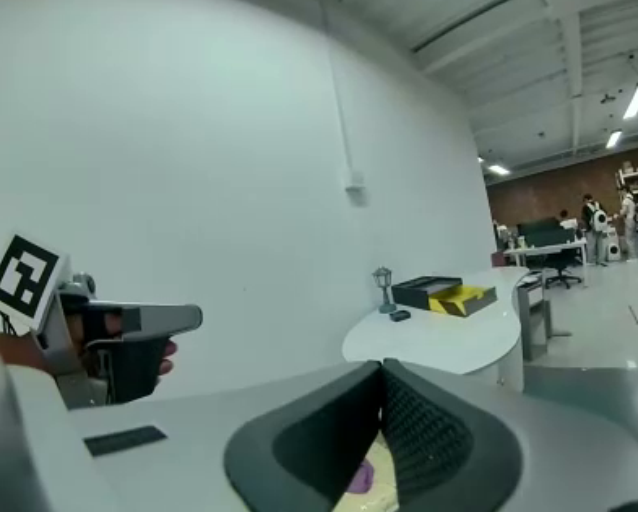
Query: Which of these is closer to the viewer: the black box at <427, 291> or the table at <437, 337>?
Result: That would be the table.
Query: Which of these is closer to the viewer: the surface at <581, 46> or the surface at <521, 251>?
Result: That would be the surface at <581, 46>.
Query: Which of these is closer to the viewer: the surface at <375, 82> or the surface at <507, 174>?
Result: That would be the surface at <375, 82>.
